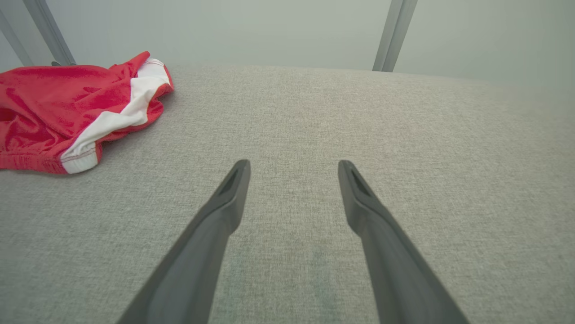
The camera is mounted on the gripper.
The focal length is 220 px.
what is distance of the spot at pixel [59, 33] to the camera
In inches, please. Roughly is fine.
Approx. 22 in.
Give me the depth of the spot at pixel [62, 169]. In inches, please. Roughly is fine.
Approx. 6 in.
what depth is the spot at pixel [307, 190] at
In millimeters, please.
Approx. 172 mm.
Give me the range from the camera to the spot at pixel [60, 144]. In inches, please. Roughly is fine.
Approx. 6 in.
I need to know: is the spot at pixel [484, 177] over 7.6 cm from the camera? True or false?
True.
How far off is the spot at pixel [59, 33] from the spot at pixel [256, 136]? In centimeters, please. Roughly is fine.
Approx. 78 cm.
